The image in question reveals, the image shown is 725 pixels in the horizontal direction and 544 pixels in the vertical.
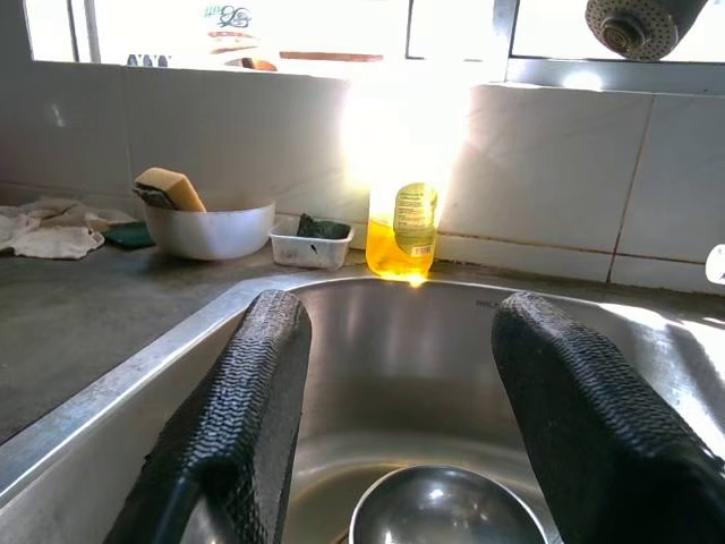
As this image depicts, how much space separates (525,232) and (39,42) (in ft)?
2.079

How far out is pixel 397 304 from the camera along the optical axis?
453mm

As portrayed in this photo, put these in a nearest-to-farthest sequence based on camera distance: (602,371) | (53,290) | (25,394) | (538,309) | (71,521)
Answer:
(602,371) → (538,309) → (71,521) → (25,394) → (53,290)

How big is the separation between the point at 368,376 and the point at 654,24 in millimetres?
352

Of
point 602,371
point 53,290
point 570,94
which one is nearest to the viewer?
point 602,371

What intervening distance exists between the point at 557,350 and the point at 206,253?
16.15 inches

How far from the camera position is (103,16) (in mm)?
649

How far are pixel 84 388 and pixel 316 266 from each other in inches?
9.59

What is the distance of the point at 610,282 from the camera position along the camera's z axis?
47.0 centimetres

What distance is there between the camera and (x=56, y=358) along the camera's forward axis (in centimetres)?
27.3

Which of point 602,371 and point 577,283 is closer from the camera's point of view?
point 602,371

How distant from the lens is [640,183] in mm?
440

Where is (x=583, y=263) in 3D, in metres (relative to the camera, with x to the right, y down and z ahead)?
(0.229, -0.005, 0.471)

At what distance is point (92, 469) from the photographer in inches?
8.52

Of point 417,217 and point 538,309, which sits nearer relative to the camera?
point 538,309

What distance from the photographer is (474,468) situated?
1.476 feet

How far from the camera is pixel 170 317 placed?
333 mm

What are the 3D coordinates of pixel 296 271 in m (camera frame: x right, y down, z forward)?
(-0.064, 0.003, 0.448)

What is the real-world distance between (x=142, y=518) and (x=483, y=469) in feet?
1.498

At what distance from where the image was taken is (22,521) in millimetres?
183

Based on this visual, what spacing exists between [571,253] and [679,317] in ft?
0.365

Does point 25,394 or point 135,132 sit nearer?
point 25,394

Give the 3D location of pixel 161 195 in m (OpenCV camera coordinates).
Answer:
(-0.181, -0.066, 0.415)
